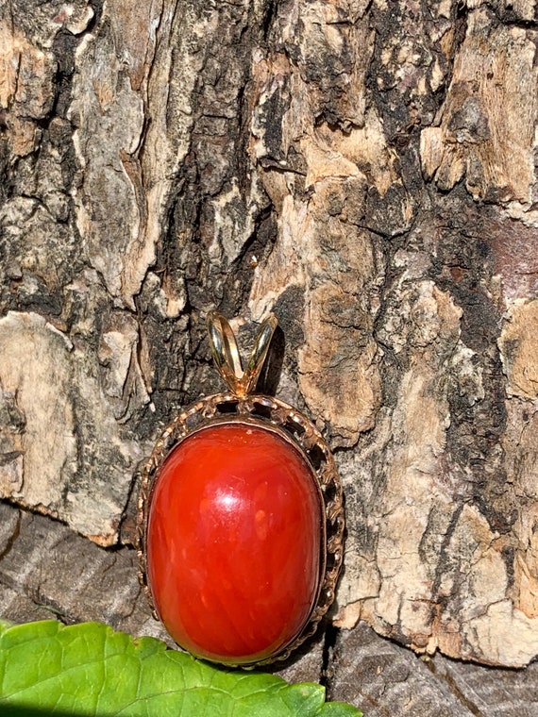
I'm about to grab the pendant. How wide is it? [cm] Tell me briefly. The width across the pendant works out to 1.9 cm.
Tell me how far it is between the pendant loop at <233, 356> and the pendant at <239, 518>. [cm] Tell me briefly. The straight-line distance between the pendant loop at <233, 356> and the pendant at <239, 518> is 1.5 cm.
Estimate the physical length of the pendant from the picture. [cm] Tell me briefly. The maximum extent of the pendant is roughly 3.3 cm.
